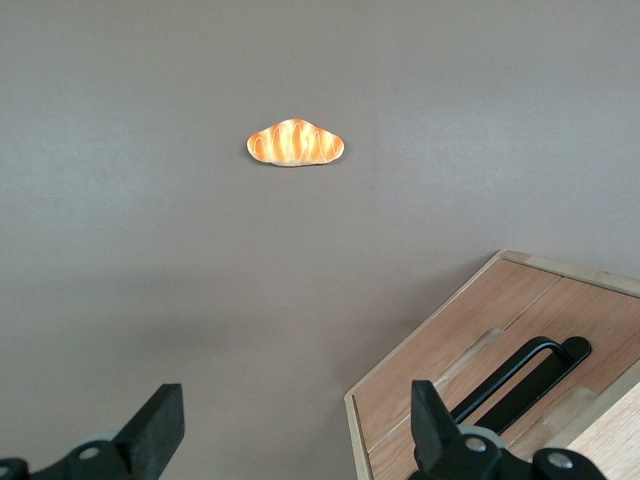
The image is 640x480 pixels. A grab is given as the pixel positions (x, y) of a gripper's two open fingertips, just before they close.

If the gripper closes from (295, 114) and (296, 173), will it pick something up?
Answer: Yes

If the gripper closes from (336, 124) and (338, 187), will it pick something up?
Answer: No

